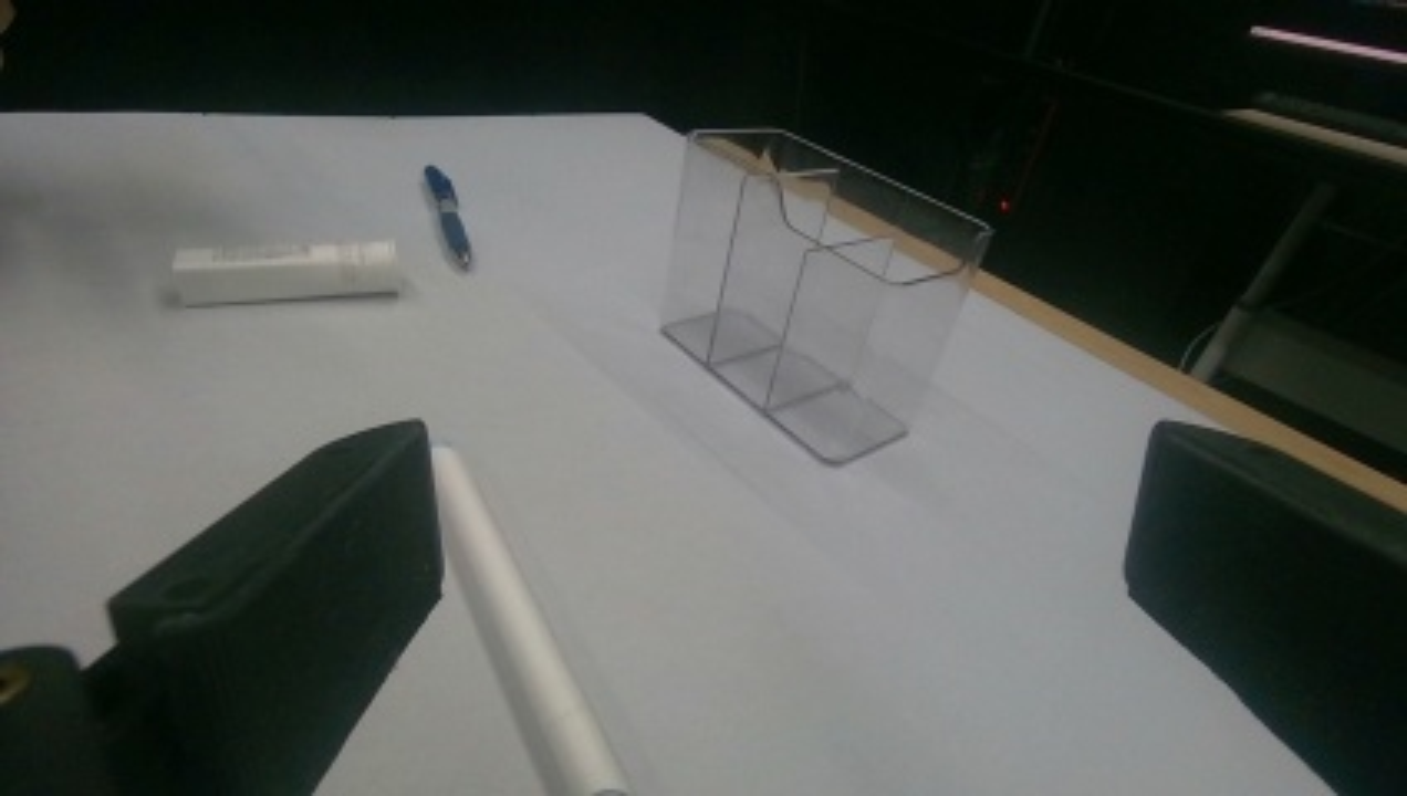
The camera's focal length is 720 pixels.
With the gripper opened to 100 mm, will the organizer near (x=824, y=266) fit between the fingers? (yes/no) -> No
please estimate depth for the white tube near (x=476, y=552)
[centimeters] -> Roughly 22.6 cm
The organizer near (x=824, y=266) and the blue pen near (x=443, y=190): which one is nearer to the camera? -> The organizer
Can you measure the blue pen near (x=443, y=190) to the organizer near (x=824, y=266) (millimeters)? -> Roughly 290 mm
